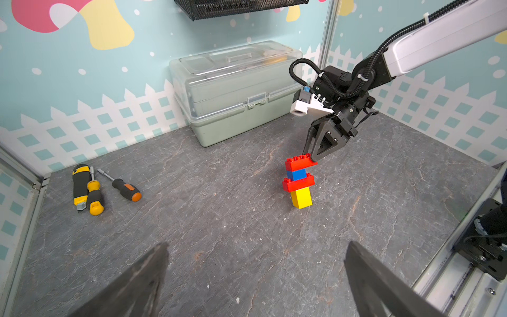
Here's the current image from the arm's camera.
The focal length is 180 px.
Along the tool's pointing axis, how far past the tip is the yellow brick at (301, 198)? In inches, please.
~9.6 in
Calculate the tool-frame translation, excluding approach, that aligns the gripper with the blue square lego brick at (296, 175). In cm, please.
8.9 cm right / 12.3 cm down
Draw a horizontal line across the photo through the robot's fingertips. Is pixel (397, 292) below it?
yes
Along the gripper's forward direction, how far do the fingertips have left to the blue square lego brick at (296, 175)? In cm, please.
~25.7 cm
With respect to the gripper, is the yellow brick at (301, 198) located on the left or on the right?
right
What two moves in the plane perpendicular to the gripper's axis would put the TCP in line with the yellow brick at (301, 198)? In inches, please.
4.0 in right / 6.7 in down
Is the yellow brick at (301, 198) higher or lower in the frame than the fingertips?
higher
